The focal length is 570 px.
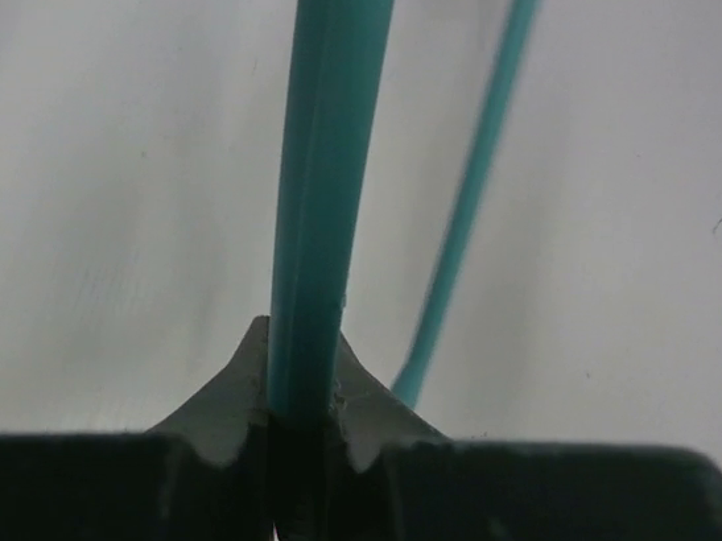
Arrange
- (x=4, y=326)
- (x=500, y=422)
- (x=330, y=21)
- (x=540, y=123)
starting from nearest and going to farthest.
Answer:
(x=330, y=21), (x=4, y=326), (x=500, y=422), (x=540, y=123)

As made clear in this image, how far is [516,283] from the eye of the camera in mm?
293

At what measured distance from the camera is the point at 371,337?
0.277m

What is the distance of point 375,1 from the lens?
0.211 feet

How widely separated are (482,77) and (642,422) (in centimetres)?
19.2

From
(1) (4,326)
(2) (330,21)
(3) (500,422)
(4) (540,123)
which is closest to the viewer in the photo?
(2) (330,21)

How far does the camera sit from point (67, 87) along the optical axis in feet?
0.868

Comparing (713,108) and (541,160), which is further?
(713,108)

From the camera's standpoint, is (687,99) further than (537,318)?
Yes

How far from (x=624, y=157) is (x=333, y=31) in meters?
0.286

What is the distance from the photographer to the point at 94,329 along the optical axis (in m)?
0.255

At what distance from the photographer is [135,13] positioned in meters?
0.275

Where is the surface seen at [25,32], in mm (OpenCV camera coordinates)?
(-166, -118, 264)

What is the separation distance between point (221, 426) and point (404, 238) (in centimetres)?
21.6

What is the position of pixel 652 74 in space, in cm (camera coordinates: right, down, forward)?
(15.6, -10.5, 32.1)

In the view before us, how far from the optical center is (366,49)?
0.218ft

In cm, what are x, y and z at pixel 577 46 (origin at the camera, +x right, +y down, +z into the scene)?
(11.5, -12.0, 31.5)

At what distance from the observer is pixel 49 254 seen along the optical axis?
0.255 meters

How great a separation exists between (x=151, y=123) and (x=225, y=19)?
0.066 metres

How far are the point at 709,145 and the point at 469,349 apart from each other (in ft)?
0.567

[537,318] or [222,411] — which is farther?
[537,318]

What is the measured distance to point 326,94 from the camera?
0.223 feet

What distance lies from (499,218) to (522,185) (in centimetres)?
2.2
